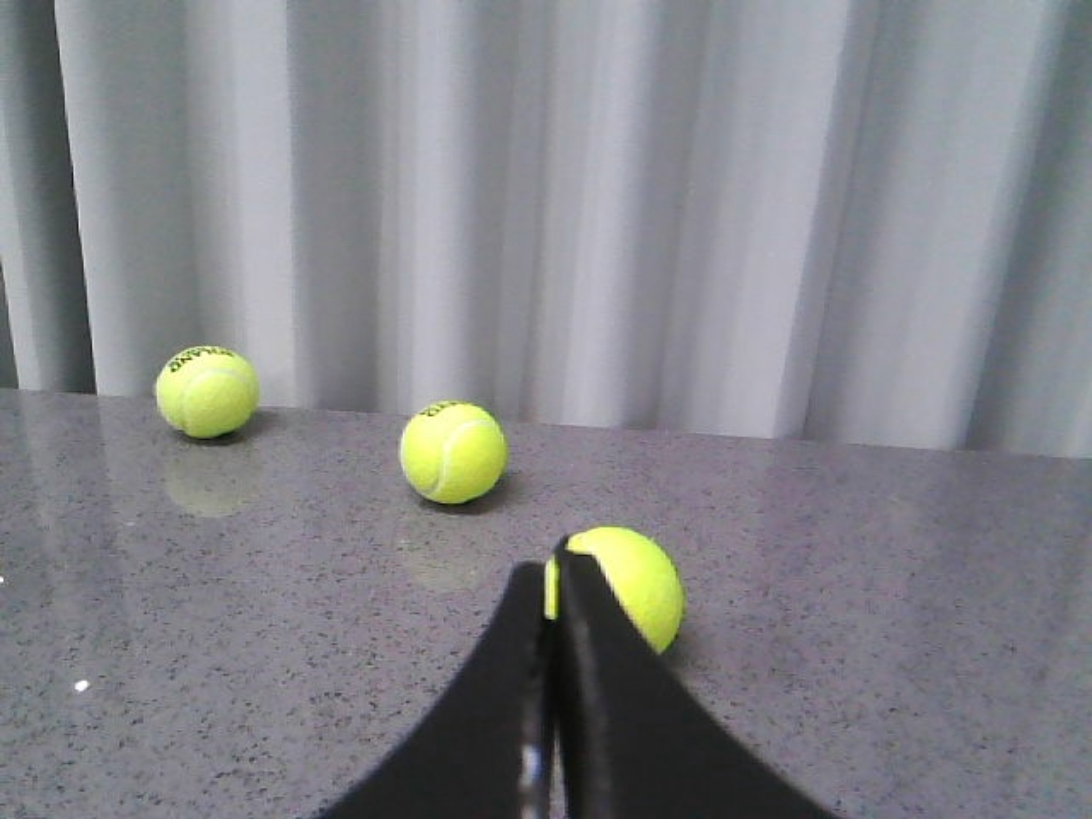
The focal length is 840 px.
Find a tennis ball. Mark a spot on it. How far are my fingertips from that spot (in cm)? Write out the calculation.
Where the fingertips would meet: at (562, 620), depth ≈ 11.7 cm
Tennis ball: at (453, 453), depth ≈ 51.4 cm
Ahead = object depth - fingertip depth = 51.4 - 11.7 = 39.7 cm
Right of the fingertips ≈ -5.7 cm
Down from the fingertips ≈ 0.7 cm
Straight-line distance = sqrt(ahead^2 + right^2 + down^2) = sqrt(39.7^2 + (-5.7)^2 + 0.7^2) = 40.1 cm
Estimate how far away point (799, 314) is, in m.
0.67
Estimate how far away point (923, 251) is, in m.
0.66
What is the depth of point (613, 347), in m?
0.68
